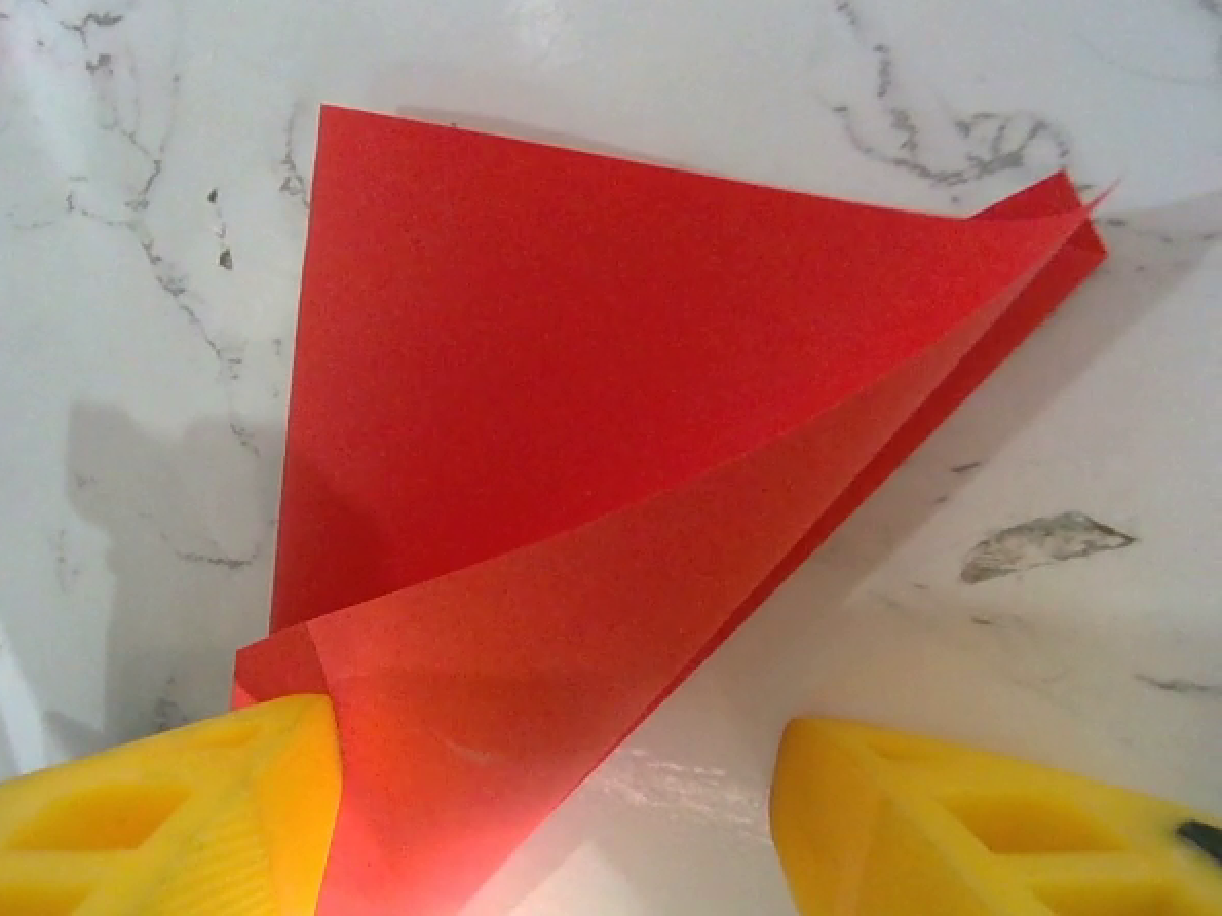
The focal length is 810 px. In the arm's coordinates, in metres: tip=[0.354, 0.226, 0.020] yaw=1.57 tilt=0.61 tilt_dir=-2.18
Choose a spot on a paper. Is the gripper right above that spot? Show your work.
Paper: pixel (586, 403)
Spot straight below the gripper: (581, 732)
Error right in the picture ≈ 0.000 m
Error up in the picture ≈ 0.039 m
Picture right, in the arm's axes = (cos(yaw), sin(yaw)) = (cos(1.57), sin(1.57)) = (0.001, 1.000)
Picture up, in the arm's axes = (-sin(yaw), cos(yaw)) = (-1.000, 0.001)
Move = error right × picture right + error up × picture up = 0.000 × (0.001, 1.000) + 0.039 × (-1.000, 0.001) = (-0.039, 0.000) m
Goal = tip + move = (0.354, 0.226) + (-0.039, 0.000) = (0.315, 0.226) m
Distance to move = √((-0.039)² + 0.000²) = 0.039 m
Lined up (within 0.02 m)? 0.039 ≥ 0.02, so no
